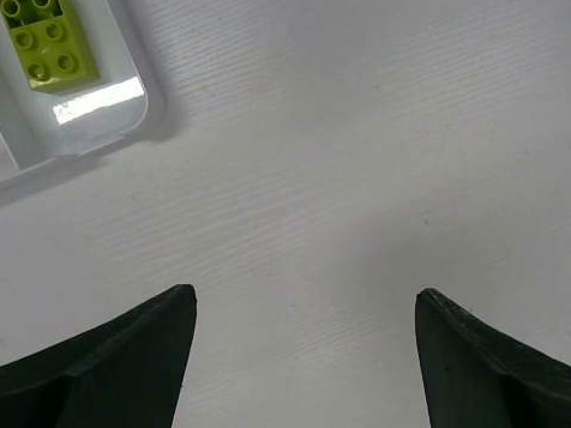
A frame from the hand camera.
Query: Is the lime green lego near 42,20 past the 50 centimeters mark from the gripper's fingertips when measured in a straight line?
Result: No.
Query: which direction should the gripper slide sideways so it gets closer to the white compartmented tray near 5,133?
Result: Left.
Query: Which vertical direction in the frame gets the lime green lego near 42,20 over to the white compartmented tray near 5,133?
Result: Down.
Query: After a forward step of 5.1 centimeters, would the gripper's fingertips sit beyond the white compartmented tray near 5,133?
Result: No.
